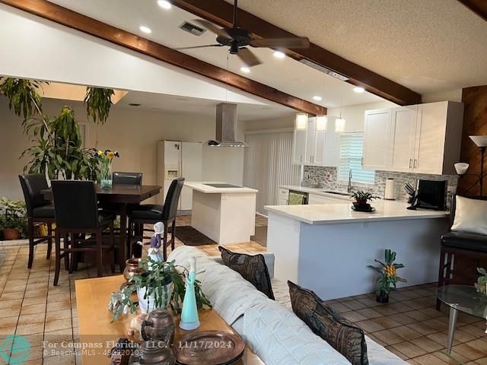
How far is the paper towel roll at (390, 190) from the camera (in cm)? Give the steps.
Edges: (389, 178), (389, 200)
True size ≈ 31.4 cm
Size in the image = 200 - 178 = 22 px
Focal length ≈ 360 px
Depth = focal length * true size / size in the image = 360 * 31.4 / 22 = 513.8 cm
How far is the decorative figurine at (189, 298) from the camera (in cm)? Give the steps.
Edges: (194, 258), (184, 330)
True size ≈ 32.4 cm
Size in the image = sqrt((194 - 184)^2 + (330 - 258)^2) = 73 px
Depth = focal length * true size / size in the image = 360 * 32.4 / 73 = 159.8 cm
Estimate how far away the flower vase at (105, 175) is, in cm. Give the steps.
Edges: (106, 162), (106, 188)
True size ≈ 31.8 cm
Size in the image = 188 - 162 = 26 px
Depth = focal length * true size / size in the image = 360 * 31.8 / 26 = 440.3 cm
